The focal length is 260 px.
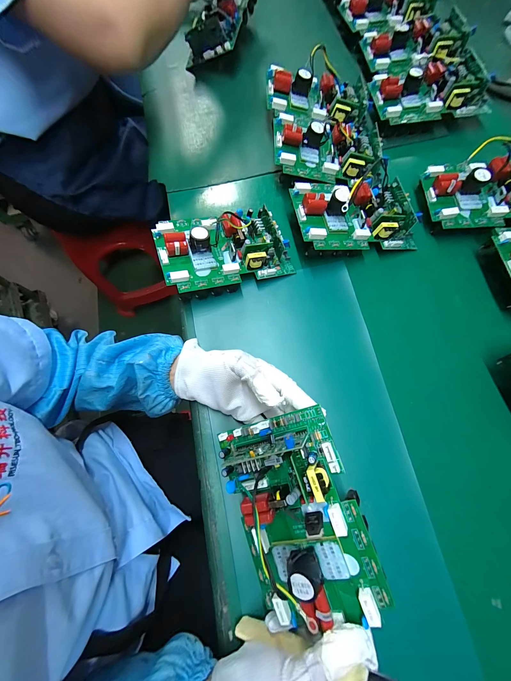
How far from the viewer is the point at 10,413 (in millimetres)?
215

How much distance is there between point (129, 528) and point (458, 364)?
1.799 feet

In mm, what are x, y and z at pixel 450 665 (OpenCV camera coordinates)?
(184, 307, 241)

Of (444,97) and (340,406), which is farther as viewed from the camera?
(444,97)

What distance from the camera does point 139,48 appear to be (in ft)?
1.144

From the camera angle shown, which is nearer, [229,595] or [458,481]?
[229,595]

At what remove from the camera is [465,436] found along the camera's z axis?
0.419 m

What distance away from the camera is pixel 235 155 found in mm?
458

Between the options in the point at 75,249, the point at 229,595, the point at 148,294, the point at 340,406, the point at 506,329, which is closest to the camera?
the point at 229,595

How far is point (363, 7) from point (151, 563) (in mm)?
1020

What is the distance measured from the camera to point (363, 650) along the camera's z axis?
199 mm

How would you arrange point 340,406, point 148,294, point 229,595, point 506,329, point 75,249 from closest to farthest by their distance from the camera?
point 229,595 → point 340,406 → point 506,329 → point 75,249 → point 148,294

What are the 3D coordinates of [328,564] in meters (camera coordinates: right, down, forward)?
(0.064, 0.194, 0.221)

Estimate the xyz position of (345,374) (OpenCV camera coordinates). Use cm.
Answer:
(12.4, 4.6, 35.2)

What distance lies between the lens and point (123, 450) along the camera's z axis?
0.397 meters

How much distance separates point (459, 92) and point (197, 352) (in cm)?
58.7

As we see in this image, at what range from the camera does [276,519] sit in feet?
0.804

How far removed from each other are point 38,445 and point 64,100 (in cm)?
66.2

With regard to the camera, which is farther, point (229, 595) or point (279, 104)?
point (279, 104)

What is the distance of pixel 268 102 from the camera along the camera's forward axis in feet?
1.335

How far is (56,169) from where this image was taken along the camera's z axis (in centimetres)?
52.8

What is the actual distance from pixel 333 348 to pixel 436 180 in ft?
0.952

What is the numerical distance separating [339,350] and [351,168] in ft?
0.911
